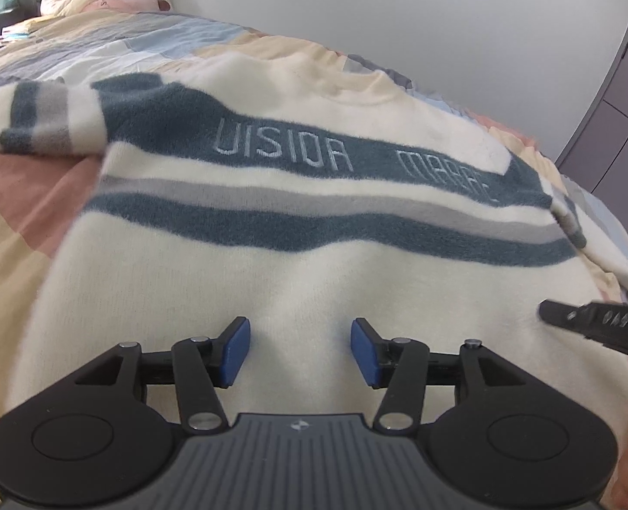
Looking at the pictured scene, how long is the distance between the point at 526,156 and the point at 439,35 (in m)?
1.08

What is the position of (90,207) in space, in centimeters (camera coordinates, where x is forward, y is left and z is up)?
(15.7, 13.2, 2.8)

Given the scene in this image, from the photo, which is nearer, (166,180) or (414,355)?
(414,355)

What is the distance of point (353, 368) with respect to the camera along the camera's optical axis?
0.16 metres

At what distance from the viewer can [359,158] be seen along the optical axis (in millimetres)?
309

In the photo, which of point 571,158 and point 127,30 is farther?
point 571,158

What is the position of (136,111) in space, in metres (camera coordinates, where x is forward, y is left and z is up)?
(0.220, 0.146, 0.118)

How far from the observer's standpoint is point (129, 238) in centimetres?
15.7

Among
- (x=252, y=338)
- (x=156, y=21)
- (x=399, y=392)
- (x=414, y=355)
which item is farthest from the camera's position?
(x=156, y=21)

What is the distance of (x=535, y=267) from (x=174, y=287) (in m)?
0.32

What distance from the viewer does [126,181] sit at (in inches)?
7.82

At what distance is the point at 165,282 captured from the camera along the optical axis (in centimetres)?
15.4

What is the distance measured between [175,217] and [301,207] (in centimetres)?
8.8

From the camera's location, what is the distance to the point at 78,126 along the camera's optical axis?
0.631 ft

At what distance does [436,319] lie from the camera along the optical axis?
200 mm

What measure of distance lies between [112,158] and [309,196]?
0.16 m

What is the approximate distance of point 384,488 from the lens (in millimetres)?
43

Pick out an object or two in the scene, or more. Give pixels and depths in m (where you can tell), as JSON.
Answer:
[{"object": "cream sweater", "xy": [302, 281], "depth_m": 0.184}, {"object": "black bar", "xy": [597, 325]}]
